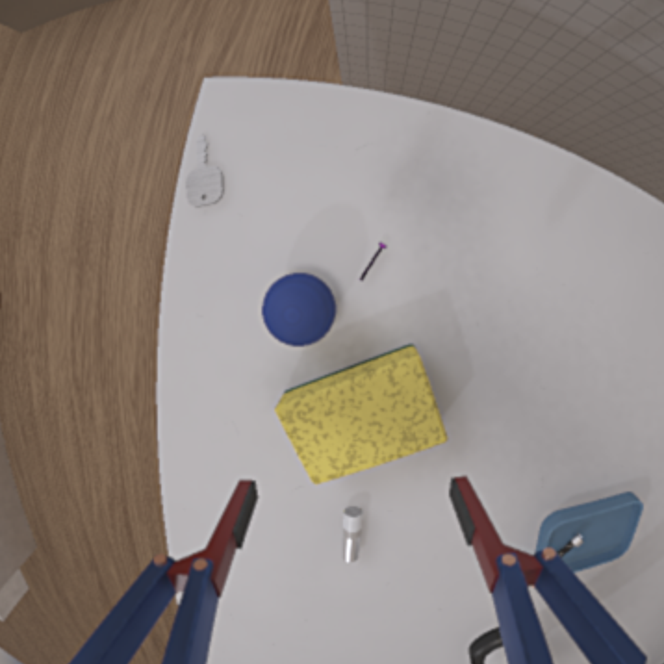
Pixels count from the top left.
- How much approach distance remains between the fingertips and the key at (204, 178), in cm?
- 10.3 centimetres
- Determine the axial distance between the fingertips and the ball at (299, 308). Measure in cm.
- 6.0 centimetres
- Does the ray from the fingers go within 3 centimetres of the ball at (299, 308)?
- Nope
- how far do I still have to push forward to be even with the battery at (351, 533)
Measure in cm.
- 8.4 centimetres
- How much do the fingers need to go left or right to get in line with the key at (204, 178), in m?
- 0.093 metres to the left
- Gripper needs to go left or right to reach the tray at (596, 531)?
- Right
